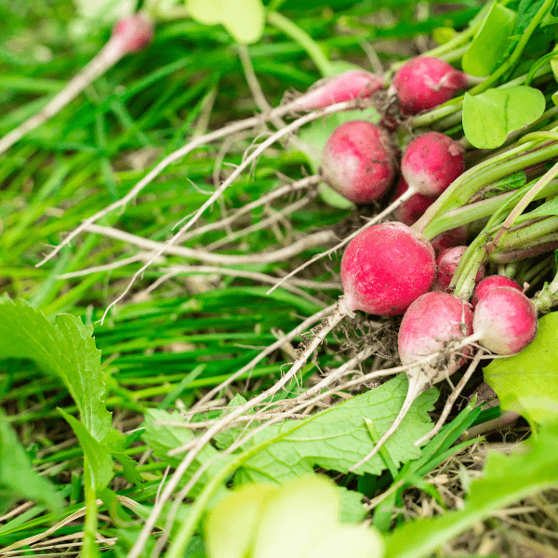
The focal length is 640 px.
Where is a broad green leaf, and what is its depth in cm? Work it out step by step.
Pixel: (342, 436)
Endpoints: (240, 470), (431, 406)
Span in pixels = sqrt((431 - 240)^2 + (470 - 406)^2) = 201 px
Actual span: about 6.2 cm
Depth = focal length * actual span / span in pixels = 640 * 6.2 / 201 = 19.7 cm
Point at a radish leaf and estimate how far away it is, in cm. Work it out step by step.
Pixel: (499, 113)
Endpoints: (463, 129), (543, 95)
Span in pixels = sqrt((543 - 463)^2 + (129 - 95)^2) = 87 px
Actual span: about 2.8 cm
Depth = focal length * actual span / span in pixels = 640 * 2.8 / 87 = 20.6 cm
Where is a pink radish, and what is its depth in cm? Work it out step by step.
Pixel: (425, 342)
Endpoints: (354, 469), (451, 296)
Span in pixels = sqrt((451 - 354)^2 + (469 - 296)^2) = 198 px
Actual span: about 6.2 cm
Depth = focal length * actual span / span in pixels = 640 * 6.2 / 198 = 20.0 cm
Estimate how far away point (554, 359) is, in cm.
19.2
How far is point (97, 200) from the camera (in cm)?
30.2
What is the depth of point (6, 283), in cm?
29.2
